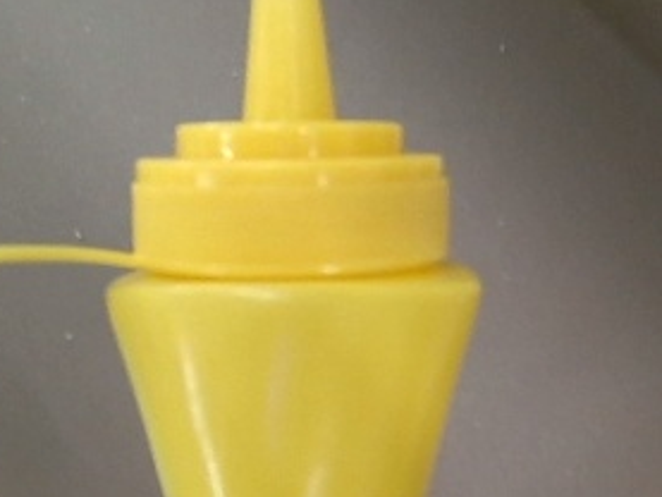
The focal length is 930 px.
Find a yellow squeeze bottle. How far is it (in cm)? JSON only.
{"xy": [297, 311], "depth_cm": 8.8}
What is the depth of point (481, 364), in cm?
37.5
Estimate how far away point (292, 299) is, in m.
0.088
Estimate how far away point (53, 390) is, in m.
0.391
